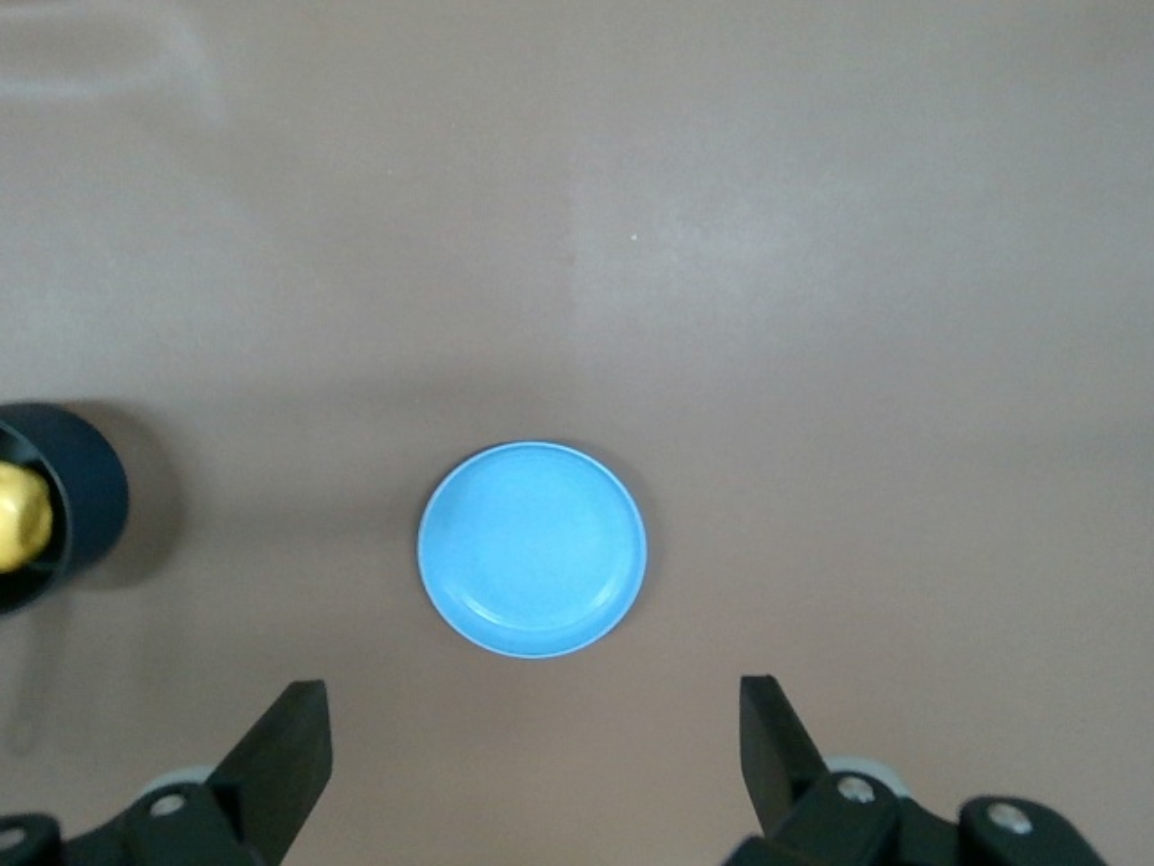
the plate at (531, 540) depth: 632 millimetres
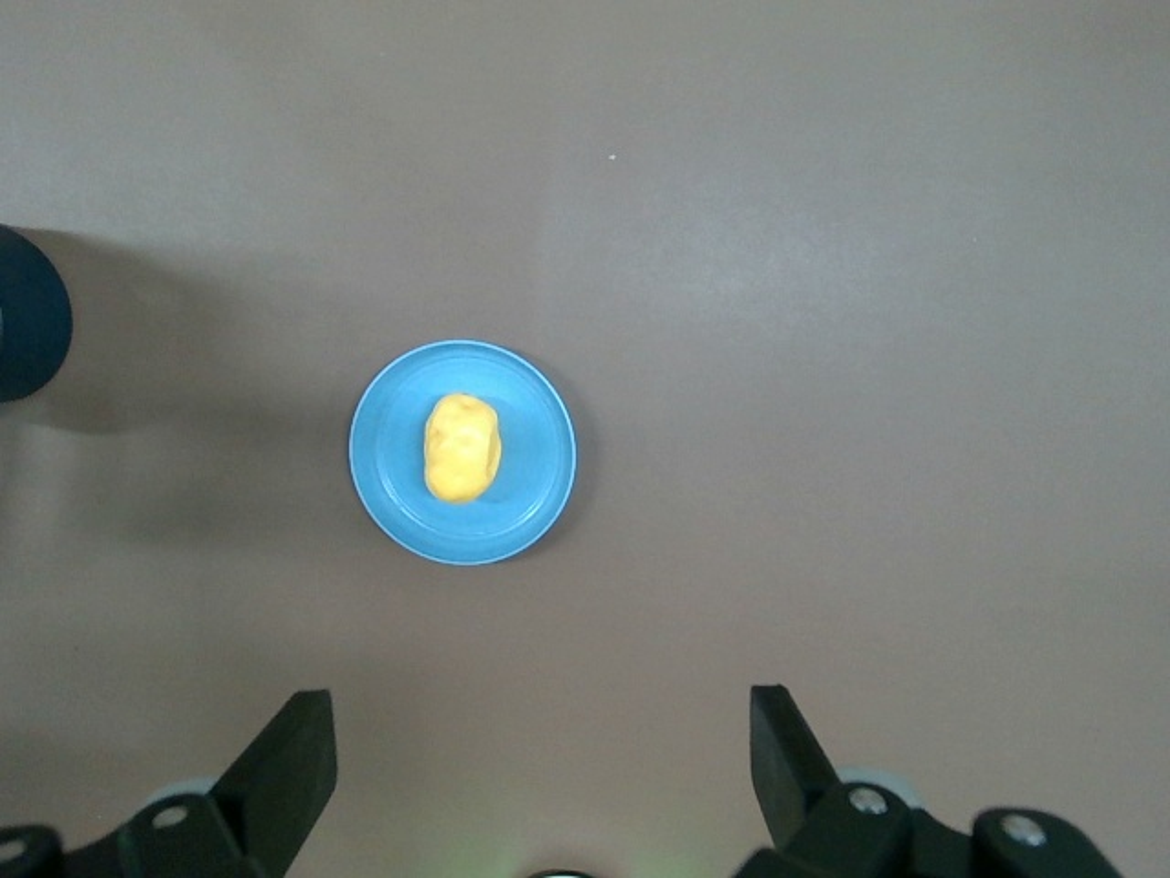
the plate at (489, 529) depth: 644 millimetres
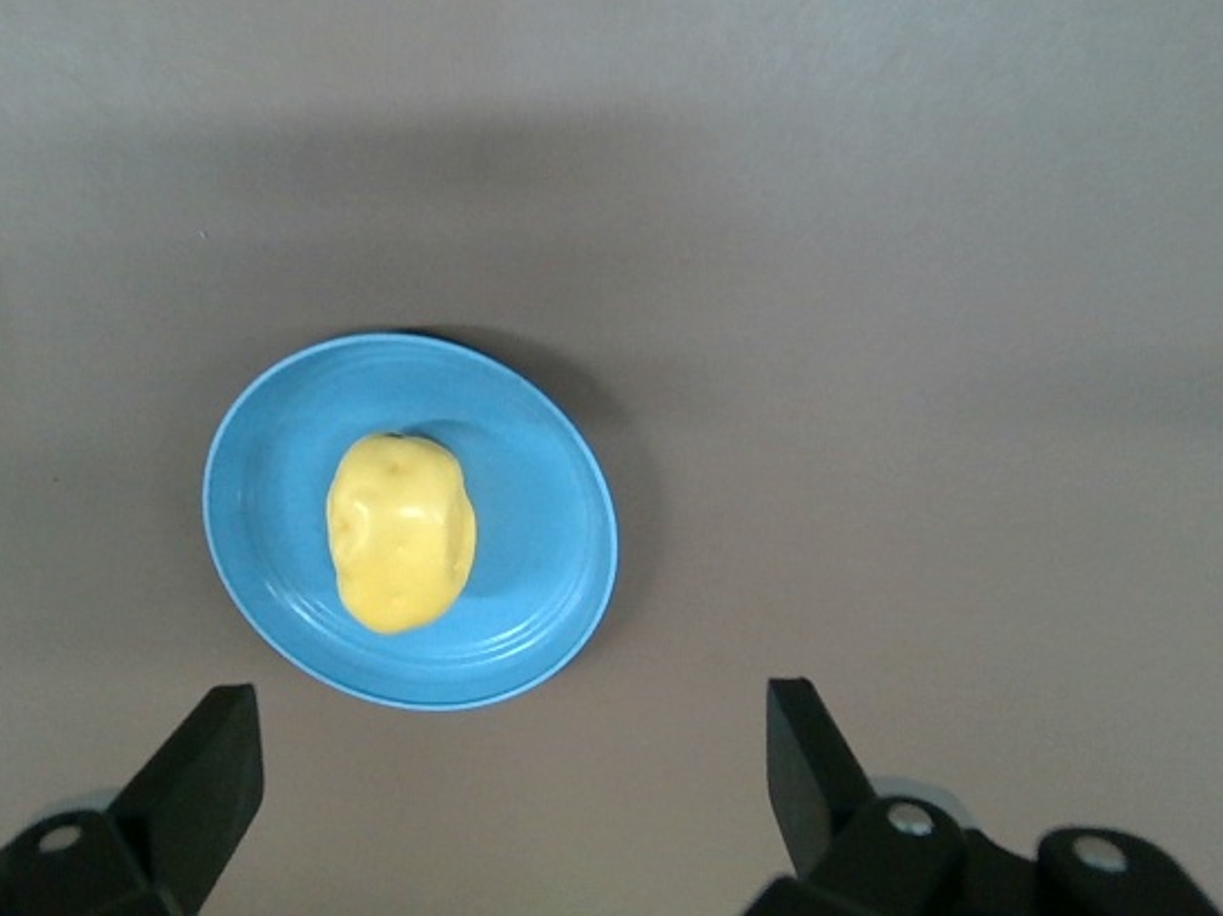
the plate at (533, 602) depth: 432 millimetres
